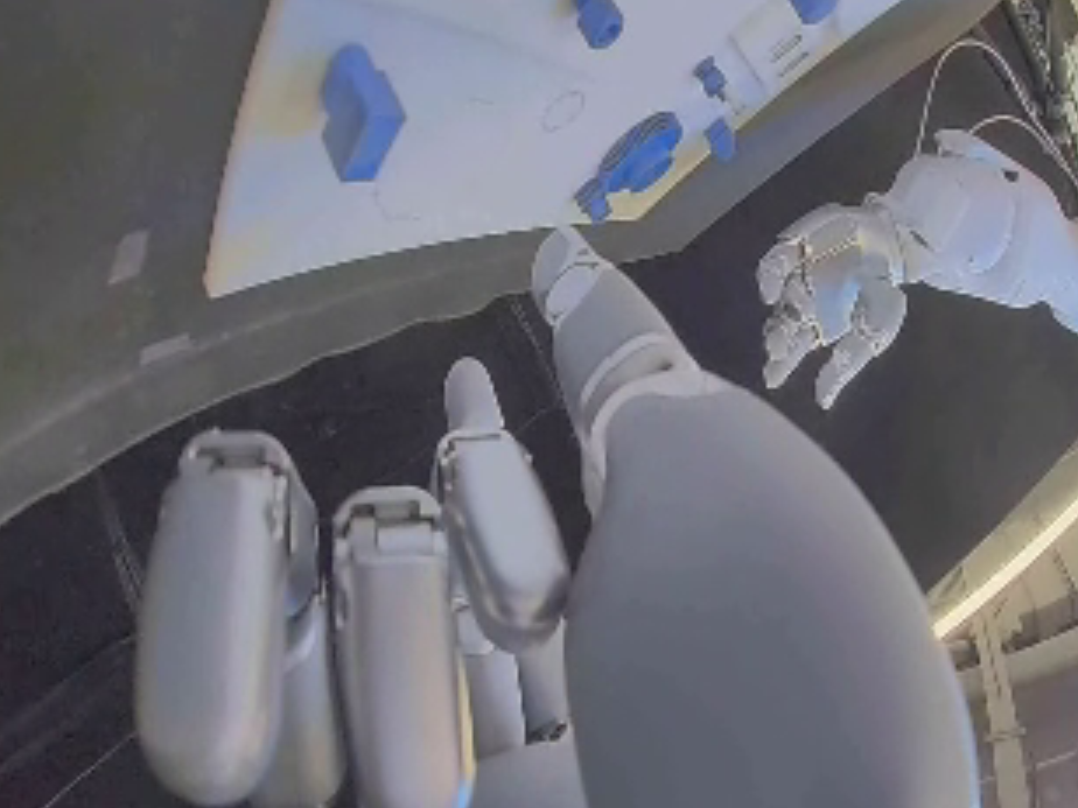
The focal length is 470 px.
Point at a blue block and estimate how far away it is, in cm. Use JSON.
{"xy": [358, 99], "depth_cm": 9.8}
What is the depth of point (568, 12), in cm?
12.3
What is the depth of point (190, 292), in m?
0.132
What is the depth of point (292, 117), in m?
0.105
